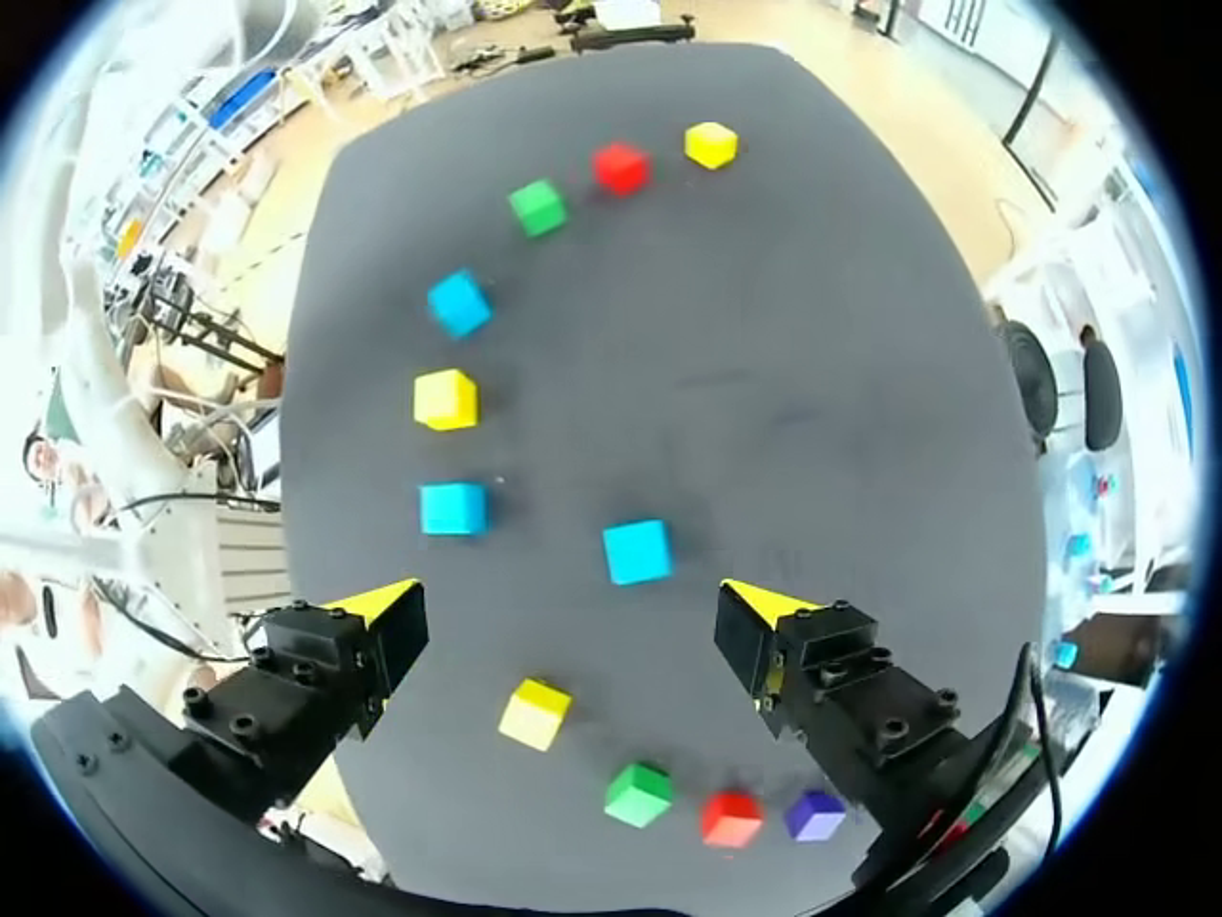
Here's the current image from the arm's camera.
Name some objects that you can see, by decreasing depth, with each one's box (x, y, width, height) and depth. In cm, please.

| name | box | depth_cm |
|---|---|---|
| green cube | [510, 180, 57, 57] | 26.5 |
| red cube | [594, 143, 57, 54] | 26.1 |
| yellow cube | [685, 122, 54, 48] | 25.6 |
| blue cube | [428, 271, 65, 67] | 25.6 |
| yellow cube | [414, 369, 63, 63] | 24.2 |
| blue cube | [420, 483, 67, 52] | 22.8 |
| blue cube | [603, 520, 69, 65] | 20.6 |
| yellow cube | [498, 678, 73, 73] | 19.5 |

